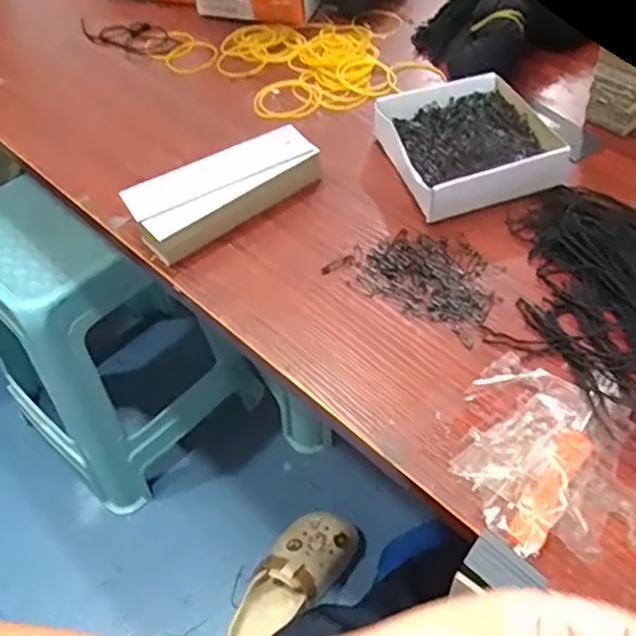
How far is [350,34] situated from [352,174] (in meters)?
0.182

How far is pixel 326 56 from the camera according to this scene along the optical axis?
545 mm

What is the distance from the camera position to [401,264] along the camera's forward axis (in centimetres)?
39.3

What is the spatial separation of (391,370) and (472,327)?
0.054 meters

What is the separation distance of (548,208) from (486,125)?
7.9 centimetres

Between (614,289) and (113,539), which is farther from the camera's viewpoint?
(113,539)

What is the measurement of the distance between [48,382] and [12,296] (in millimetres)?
124

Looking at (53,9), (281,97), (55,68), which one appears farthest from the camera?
(55,68)

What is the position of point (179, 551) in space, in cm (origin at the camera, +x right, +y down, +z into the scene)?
(-25.4, 42.9, 119.2)

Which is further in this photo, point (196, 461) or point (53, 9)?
point (196, 461)

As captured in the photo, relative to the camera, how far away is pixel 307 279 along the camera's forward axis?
0.393m

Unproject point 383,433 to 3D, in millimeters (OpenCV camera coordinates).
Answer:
(32, 58, 322)

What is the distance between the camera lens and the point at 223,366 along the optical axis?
1.056 metres

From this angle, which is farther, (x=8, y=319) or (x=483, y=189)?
(x=8, y=319)

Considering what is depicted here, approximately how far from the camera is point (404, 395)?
336 mm

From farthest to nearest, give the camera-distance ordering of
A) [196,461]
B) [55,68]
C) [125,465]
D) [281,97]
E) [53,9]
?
[196,461]
[125,465]
[55,68]
[53,9]
[281,97]

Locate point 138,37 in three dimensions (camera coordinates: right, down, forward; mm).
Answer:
(-164, -255, 591)

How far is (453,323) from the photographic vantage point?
36.4 cm

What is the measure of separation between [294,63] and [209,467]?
31.60 inches

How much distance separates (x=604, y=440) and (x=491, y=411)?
5.3cm

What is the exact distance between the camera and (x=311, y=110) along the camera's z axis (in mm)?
510

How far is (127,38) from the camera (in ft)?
1.934

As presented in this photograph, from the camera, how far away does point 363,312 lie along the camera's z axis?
0.373m
